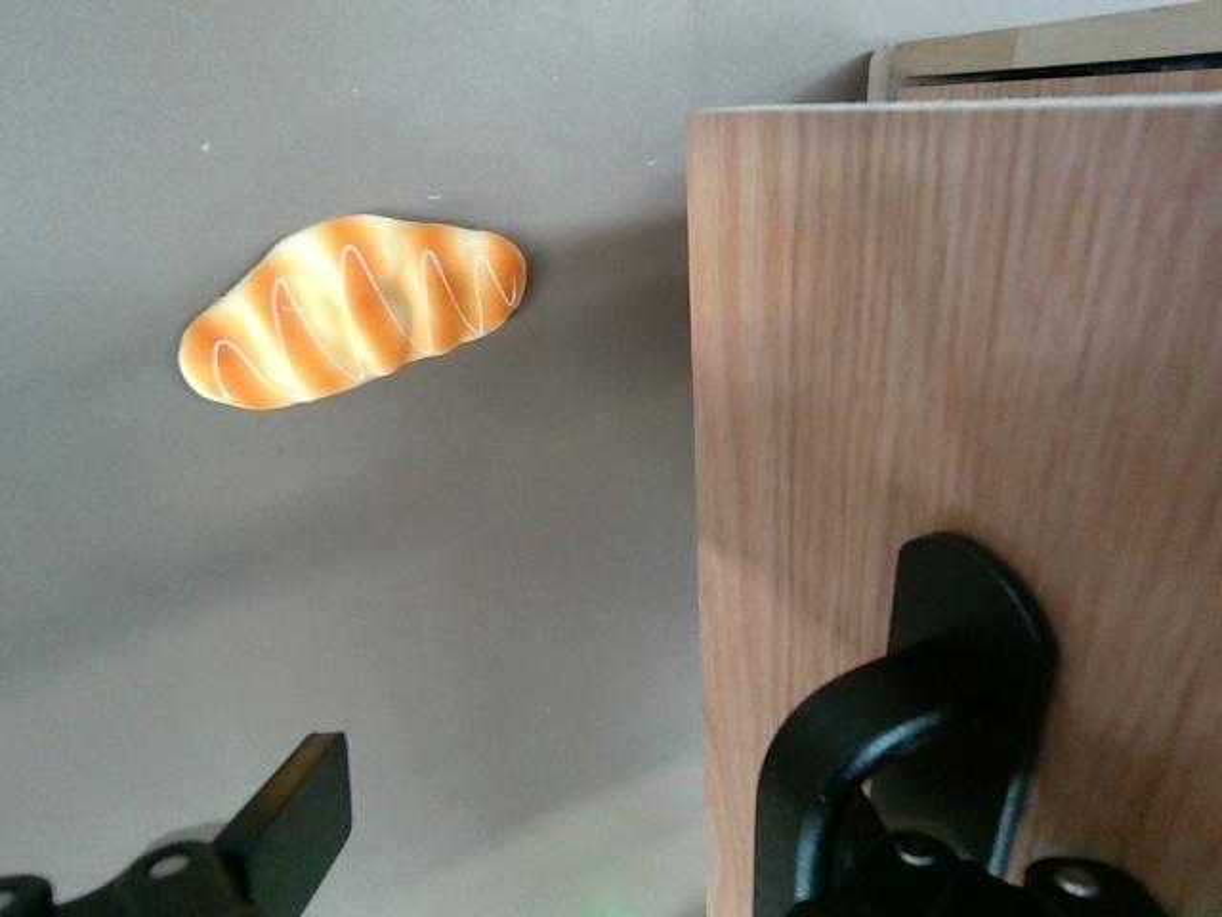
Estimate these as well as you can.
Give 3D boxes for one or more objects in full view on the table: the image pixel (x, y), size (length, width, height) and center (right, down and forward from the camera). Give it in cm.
1. bread roll: [335, 306]; [13.3, 5.8, 4.1]; [-10.2, -6.4, 29.6] cm

